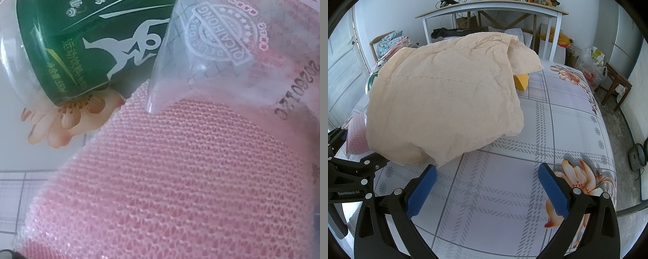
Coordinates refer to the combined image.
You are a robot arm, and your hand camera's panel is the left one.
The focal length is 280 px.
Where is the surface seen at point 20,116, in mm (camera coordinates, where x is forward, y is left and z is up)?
(150, 83, 8)

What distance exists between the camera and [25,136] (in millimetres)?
141

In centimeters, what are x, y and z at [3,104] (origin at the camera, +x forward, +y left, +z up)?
(15.9, 10.1, 1.5)

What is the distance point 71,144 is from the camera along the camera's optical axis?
0.438 ft

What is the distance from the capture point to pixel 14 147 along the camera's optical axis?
5.41 inches

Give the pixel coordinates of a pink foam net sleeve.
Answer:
(184,210)

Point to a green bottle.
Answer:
(94, 39)

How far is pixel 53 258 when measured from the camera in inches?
2.28

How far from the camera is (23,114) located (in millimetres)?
151

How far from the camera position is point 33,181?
124 millimetres

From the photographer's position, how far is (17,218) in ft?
0.372

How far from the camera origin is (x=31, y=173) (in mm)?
127

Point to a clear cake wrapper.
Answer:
(261, 34)
